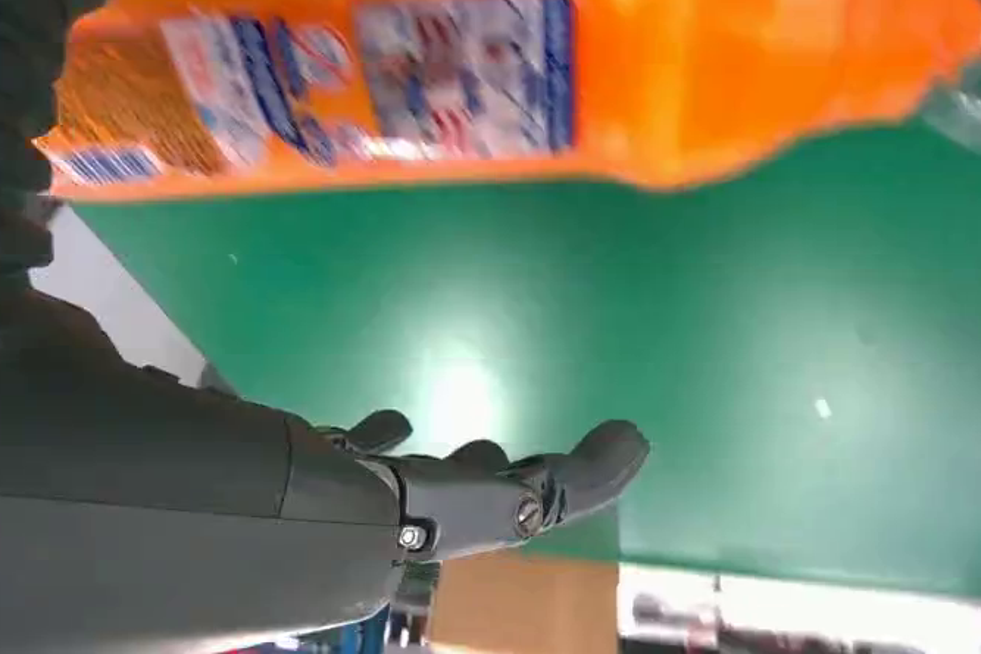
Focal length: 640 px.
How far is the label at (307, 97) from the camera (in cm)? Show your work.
Physical size: about 4.0 cm
Edges: (302, 13), (311, 160)
Size in pixels = sqrt((311 - 302)^2 + (160 - 13)^2) = 147 px
Depth = focal length * physical size / size in pixels = 640 * 4.0 / 147 = 17.4 cm
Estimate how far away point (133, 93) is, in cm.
16.9
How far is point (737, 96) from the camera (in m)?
0.148
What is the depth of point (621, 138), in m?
0.169
